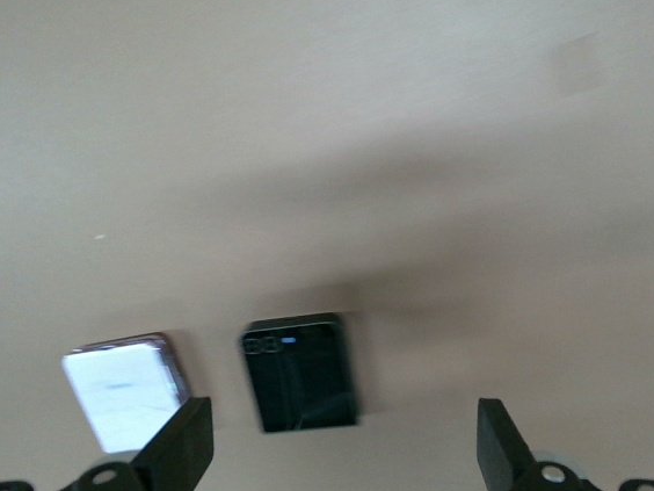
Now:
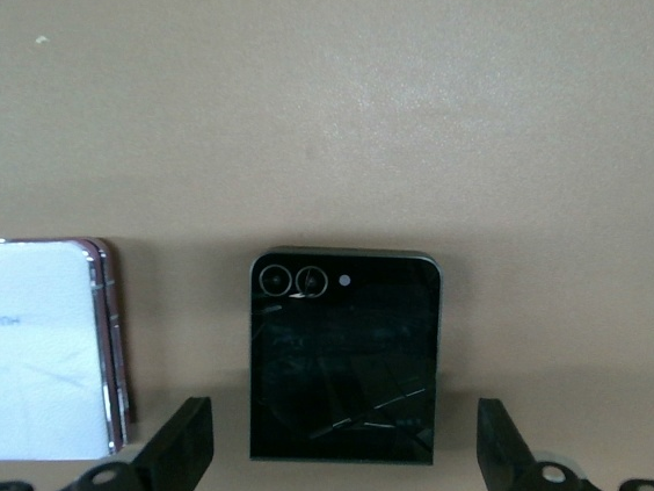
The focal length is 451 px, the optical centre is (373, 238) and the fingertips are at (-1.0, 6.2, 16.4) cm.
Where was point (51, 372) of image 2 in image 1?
[153, 406]
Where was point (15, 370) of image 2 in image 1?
[136, 408]
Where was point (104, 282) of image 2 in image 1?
[167, 358]
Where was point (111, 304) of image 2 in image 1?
[173, 368]
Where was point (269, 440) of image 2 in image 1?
[271, 423]
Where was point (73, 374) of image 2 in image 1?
[163, 406]
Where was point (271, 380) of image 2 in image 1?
[264, 393]
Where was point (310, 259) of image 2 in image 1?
[265, 333]
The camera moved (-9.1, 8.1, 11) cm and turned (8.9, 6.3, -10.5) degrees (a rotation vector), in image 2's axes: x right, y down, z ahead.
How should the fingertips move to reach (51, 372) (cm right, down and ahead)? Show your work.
Same point in image 1: (153, 406)
Lens distortion: small
Without the rotation = (153, 406) rotated by (-8.9, -6.3, 10.5) degrees = (31, 451)
Disparity in y = 451 - 372 = 79 px
Pixels from centre = 451 - 238 = 213 px
Depth = (focal length * move down - pixels from centre * move ahead) / disparity = (451 * 8.1 - 213 * 11) / 79 = (3653.1 - 2343) / 79 = 1310.1 / 79 = 16.6 cm
Right of the camera ~ -12.0 cm
Down from the camera ~ 5.0 cm
Offset = (right, down, depth) - fingertips = (-12.0, 5.0, 16.6) - (-1.0, 6.2, 16.4) = (-11.0, -1.2, 0.2) cm
Would the fingertips close on that exact spot? no
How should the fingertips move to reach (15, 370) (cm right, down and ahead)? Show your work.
Same point in image 1: (136, 408)
Lens distortion: small
Without the rotation = (136, 408) rotated by (-8.9, -6.3, 10.5) degrees = (10, 450)
Disparity in y = 450 - 370 = 80 px
Pixels from centre = 450 - 238 = 212 px
Depth = (focal length * move down - pixels from centre * move ahead) / disparity = (451 * 8.1 - 212 * 11) / 80 = (3653.1 - 2332) / 80 = 1321.1 / 80 = 16.5 cm
Right of the camera = (x - centre x) * depth / focal length = (15 - 373) * 16.5 / 451 = -13.1 cm
Down from the camera = (y - centre y) * depth / focal length = (370 - 238) * 16.5 / 451 = 4.8 cm
Offset = (right, down, depth) - fingertips = (-13.1, 4.8, 16.5) - (-1.0, 6.2, 16.4) = (-12.1, -1.4, 0.1) cm
Would the fingertips close on that exact spot? no
